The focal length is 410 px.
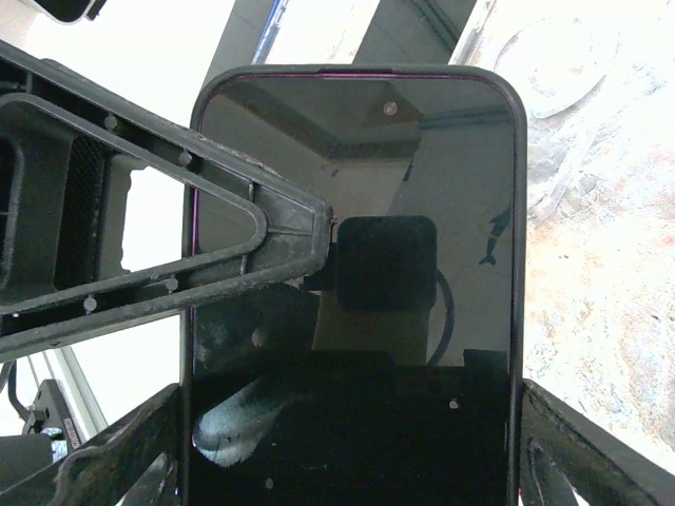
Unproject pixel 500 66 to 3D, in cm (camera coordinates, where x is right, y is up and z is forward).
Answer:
(7.6, 9.0, 19.6)

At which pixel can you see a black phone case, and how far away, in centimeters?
(359, 74), 8.8 centimeters

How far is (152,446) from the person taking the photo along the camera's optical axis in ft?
0.252

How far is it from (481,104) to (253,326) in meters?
0.068

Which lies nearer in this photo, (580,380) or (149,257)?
(580,380)

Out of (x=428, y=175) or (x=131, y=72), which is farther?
(x=131, y=72)

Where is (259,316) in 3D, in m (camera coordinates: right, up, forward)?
(-0.018, -0.014, 0.089)

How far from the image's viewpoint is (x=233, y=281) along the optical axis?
0.269 ft

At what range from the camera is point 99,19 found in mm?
531

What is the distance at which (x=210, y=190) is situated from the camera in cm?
8.2

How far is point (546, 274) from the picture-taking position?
16.1cm

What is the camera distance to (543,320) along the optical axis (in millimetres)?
158

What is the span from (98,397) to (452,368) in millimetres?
385

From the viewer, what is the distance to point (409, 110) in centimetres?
8.8

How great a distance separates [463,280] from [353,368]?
0.030 metres

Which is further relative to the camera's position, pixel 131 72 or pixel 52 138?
pixel 131 72

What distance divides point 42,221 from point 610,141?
0.186m

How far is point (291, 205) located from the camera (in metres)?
0.084
